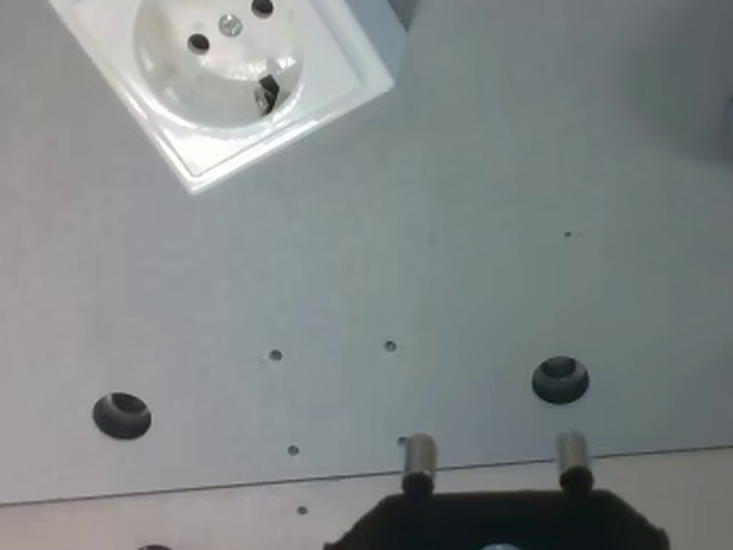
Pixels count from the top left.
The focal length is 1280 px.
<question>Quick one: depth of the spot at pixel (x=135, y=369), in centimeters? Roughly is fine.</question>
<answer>About 41 centimeters</answer>
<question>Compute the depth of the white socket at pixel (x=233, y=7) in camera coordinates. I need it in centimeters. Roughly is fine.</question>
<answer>About 32 centimeters</answer>
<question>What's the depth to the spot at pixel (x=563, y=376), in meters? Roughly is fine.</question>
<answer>About 0.41 meters</answer>
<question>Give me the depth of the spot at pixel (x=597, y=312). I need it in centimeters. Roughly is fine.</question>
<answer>About 40 centimeters</answer>
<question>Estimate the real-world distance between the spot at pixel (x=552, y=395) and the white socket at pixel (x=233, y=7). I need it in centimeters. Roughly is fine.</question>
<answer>About 17 centimeters</answer>
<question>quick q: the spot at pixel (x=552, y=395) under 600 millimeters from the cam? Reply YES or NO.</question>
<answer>YES</answer>
